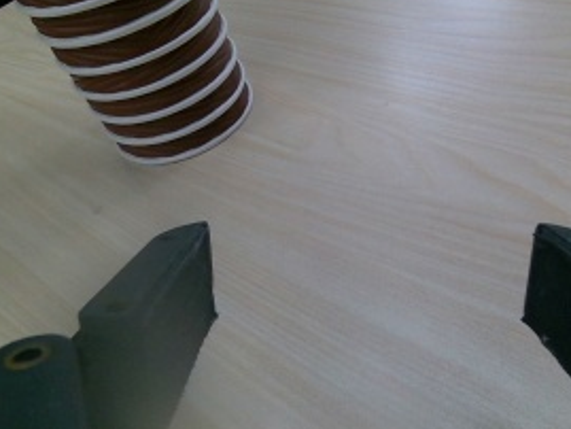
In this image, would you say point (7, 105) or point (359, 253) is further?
point (7, 105)

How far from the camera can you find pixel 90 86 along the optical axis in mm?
234

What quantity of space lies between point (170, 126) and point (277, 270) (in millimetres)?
103

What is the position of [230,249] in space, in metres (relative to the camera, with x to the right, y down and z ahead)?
(-0.024, 0.016, 0.207)

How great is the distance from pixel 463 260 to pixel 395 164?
0.203 ft

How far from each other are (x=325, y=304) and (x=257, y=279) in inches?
1.27

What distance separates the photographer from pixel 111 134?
261 millimetres

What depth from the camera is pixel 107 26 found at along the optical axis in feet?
0.676

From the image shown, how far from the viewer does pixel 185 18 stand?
22.0 centimetres

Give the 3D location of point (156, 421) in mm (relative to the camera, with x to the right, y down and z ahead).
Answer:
(-20, 32, 74)

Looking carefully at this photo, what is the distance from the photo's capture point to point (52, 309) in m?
0.213

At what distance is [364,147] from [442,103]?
50 mm

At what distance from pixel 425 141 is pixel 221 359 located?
136 millimetres

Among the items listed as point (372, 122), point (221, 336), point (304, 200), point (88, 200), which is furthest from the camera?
point (88, 200)

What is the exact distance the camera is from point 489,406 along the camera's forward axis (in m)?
0.135

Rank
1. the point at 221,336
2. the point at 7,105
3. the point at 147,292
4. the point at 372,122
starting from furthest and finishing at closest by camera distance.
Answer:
the point at 7,105 → the point at 372,122 → the point at 221,336 → the point at 147,292

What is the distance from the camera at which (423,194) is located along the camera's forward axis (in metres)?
0.198

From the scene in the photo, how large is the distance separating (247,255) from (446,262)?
8.4cm

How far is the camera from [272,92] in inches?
11.14

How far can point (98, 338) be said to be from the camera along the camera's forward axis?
0.068 meters

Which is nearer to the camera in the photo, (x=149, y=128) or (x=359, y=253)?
(x=359, y=253)

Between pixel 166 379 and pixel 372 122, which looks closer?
pixel 166 379

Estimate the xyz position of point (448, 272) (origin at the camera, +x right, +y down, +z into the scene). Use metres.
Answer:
(0.062, 0.022, 0.169)
